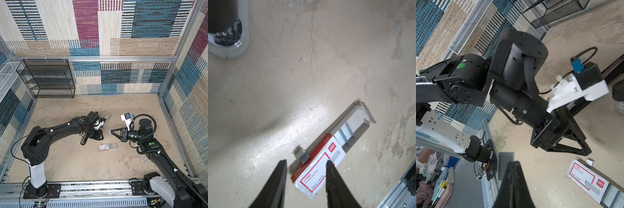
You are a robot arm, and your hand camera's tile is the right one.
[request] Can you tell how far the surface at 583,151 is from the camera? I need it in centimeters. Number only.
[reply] 22.0
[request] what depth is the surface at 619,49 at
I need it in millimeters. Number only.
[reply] 331
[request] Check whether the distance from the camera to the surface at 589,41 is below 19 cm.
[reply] no
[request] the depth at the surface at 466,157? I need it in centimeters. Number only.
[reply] 44.7
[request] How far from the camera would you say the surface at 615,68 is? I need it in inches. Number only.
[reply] 11.3
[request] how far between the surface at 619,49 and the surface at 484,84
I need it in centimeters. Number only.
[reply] 37.3
